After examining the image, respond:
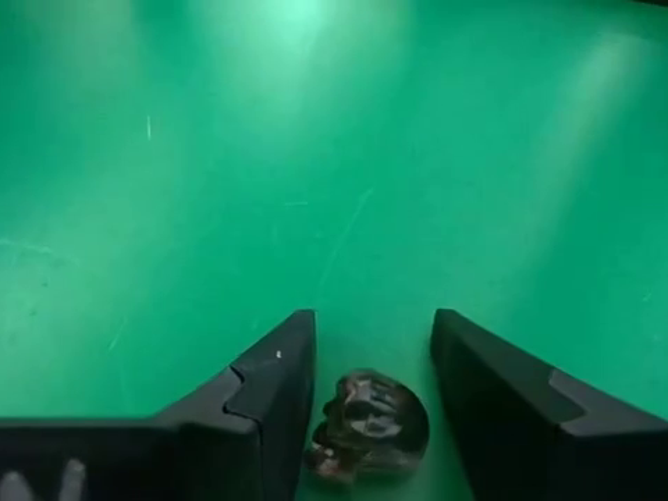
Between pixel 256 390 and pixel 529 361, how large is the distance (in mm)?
46

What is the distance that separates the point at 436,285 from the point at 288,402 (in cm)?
5.7

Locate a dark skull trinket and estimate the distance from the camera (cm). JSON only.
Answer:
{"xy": [369, 426], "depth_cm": 8.6}

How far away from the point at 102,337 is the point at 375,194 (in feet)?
0.271

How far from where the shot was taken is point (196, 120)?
15.5 cm

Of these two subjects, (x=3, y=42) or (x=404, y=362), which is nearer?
(x=404, y=362)

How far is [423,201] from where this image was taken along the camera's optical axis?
133 millimetres

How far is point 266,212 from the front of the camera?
131 millimetres

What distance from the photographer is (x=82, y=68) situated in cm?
17.4

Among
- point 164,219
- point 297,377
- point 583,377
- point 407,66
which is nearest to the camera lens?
point 297,377

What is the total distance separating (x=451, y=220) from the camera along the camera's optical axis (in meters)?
0.129

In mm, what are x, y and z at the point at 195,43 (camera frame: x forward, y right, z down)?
(182, -56, -84)

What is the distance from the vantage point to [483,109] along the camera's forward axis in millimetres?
157

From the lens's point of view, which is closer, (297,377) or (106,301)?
(297,377)

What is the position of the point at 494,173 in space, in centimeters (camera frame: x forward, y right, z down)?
(13.9, 5.0, -2.4)

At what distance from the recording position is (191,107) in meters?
0.159

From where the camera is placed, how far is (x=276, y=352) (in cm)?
8.0
